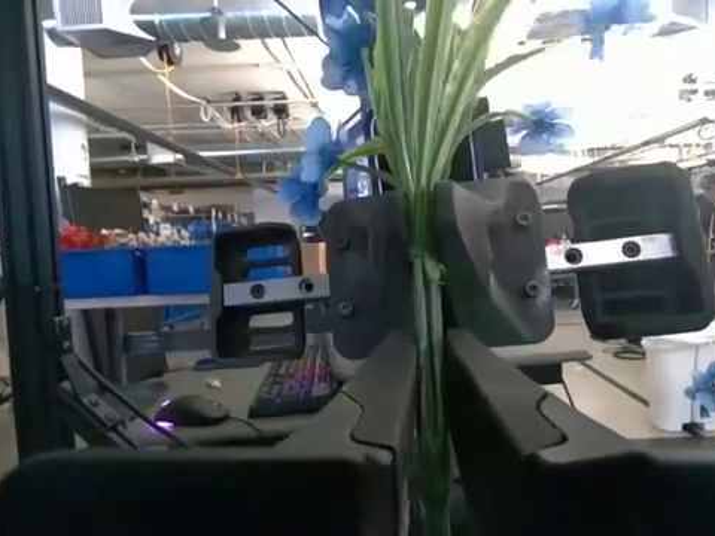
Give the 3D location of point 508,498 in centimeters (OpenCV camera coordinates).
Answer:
(2.2, 3.3, 6.7)

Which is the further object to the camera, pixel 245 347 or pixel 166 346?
pixel 166 346

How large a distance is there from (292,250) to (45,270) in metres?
0.341

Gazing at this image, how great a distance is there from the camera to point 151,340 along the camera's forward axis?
113.02 inches

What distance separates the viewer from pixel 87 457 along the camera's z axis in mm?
36

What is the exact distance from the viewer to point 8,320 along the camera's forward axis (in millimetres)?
426

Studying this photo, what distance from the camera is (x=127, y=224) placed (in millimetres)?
3737

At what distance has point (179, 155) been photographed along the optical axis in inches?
181.97

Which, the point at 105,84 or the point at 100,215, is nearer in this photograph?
the point at 100,215

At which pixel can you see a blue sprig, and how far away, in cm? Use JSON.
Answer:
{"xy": [416, 136], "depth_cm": 12.0}

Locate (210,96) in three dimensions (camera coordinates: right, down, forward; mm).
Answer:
(-1357, -1598, 4563)

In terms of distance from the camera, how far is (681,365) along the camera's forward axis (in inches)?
102.91

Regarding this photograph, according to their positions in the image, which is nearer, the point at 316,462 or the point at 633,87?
the point at 316,462

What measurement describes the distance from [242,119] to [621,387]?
155.96 inches

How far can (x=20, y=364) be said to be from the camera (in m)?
0.427

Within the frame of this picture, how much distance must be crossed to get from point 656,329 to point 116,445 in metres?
0.440

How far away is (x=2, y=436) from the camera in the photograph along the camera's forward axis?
10.221 feet

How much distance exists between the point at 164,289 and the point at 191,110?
3.037 m
